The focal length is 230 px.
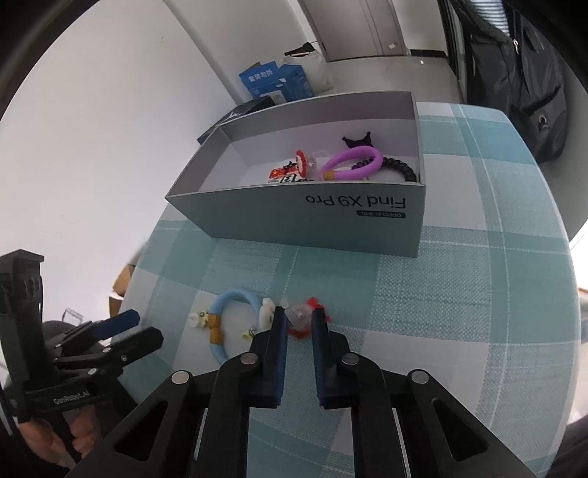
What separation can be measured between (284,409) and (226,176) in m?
0.210

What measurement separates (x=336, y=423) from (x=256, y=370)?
0.228ft

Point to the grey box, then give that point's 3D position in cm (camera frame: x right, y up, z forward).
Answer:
(368, 224), at (3.4, 1.6, 11.2)

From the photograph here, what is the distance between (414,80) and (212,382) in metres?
1.710

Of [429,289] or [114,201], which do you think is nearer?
[429,289]

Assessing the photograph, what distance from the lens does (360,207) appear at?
0.334 feet

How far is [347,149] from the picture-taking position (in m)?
0.172

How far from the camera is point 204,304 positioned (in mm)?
172

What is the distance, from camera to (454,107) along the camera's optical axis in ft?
0.562

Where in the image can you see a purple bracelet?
(351, 164)

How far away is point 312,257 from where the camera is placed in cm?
15.5

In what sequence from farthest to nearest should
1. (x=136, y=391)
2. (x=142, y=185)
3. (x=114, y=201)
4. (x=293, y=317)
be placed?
(x=142, y=185) > (x=114, y=201) > (x=136, y=391) > (x=293, y=317)

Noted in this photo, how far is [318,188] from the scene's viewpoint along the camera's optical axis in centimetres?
9.8

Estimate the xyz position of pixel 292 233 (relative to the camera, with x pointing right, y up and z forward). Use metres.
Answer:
(-0.005, 0.014, 0.148)

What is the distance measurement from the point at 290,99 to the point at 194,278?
126.6 centimetres

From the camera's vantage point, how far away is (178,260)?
0.212 m

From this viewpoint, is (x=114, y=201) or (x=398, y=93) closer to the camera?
(x=398, y=93)

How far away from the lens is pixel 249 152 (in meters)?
0.217

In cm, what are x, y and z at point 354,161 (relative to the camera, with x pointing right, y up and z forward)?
(4.5, 7.7, 17.4)
